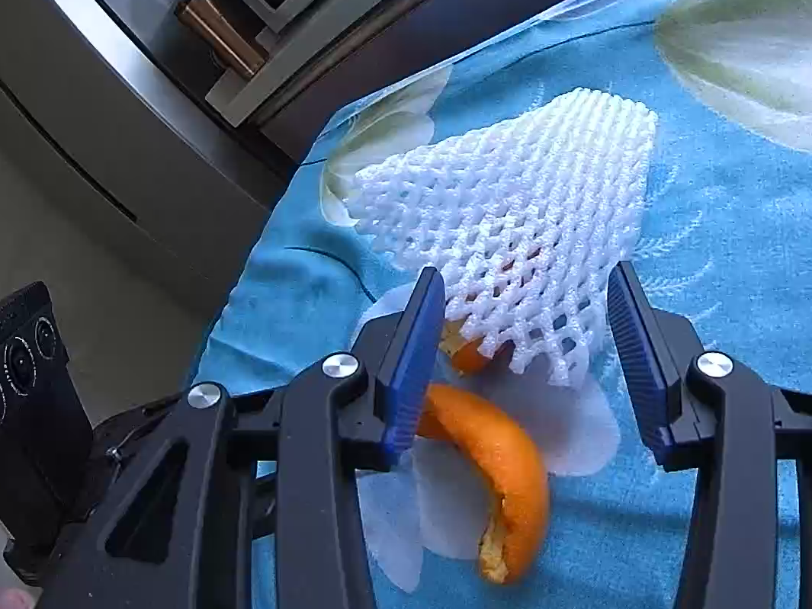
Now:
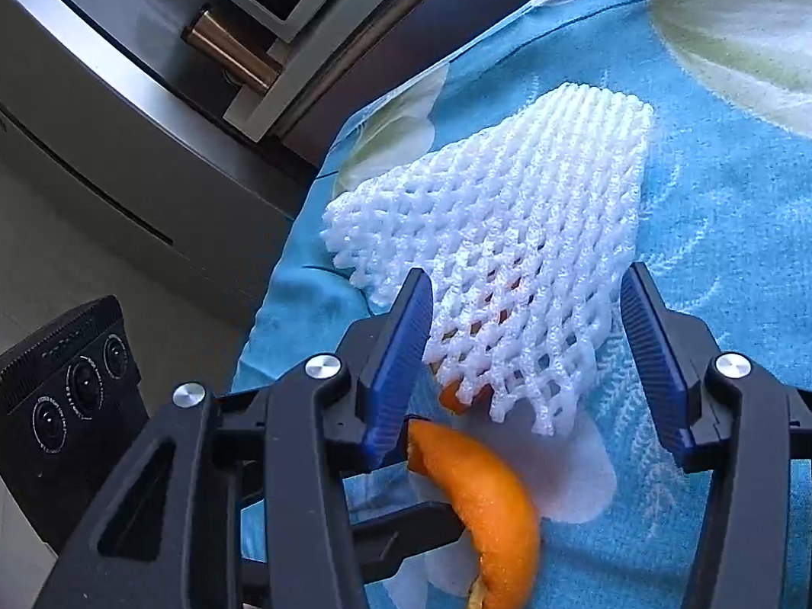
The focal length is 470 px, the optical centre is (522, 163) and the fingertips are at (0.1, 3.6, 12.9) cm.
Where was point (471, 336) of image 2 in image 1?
[495, 297]
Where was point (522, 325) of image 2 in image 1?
[542, 287]
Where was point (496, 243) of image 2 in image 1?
[518, 217]
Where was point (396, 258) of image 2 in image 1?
[421, 226]
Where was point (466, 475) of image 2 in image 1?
[482, 428]
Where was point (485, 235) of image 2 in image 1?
[506, 210]
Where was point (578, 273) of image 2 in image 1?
[592, 246]
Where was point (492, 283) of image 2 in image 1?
[513, 252]
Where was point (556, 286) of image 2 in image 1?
[573, 255]
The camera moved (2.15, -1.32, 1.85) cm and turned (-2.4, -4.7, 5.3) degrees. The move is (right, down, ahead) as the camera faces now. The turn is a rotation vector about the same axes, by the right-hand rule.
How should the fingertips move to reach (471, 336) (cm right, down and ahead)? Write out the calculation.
Match in image 1: (495, 297)
Lens distortion: small
Corrected for the turn = (495, 297) rotated by (2.4, 4.7, -5.3) degrees = (545, 276)
Parallax in x = 545 - 471 = 74 px
Pixels from centre = 545 - 522 = 23 px
Depth = (focal length · move right - pixels from centre · move ahead) / parallax = (470 · 2.15 - 23 · 1.85) / 74 = (1010.5 - 42.55) / 74 = 967.95 / 74 = 13.1 cm
Right of the camera ≈ -1.5 cm
Down from the camera ≈ 5.1 cm
From the fingertips = (right, down, depth) - fingertips = (-1.5, 5.1, 13.1) - (0.1, 3.6, 12.9) = (-1.6, 1.5, 0.2) cm
Would closing now pinch that exact spot? maybe
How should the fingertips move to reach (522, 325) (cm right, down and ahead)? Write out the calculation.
Match in image 1: (542, 287)
Lens distortion: small
Corrected for the turn = (542, 287) rotated by (2.4, 4.7, -5.3) degrees = (591, 263)
Parallax in x = 591 - 522 = 69 px
Pixels from centre = 591 - 522 = 69 px
Depth = (focal length · move right - pixels from centre · move ahead) / parallax = (470 · 2.15 - 69 · 1.85) / 69 = (1010.5 - 127.65) / 69 = 882.85 / 69 = 12.8 cm
Right of the camera ≈ 0.0 cm
Down from the camera ≈ 4.6 cm
From the fingertips = (right, down, depth) - fingertips = (0.0, 4.6, 12.8) - (0.1, 3.6, 12.9) = (-0.1, 1.0, -0.1) cm
Would closing now pinch that exact spot? yes
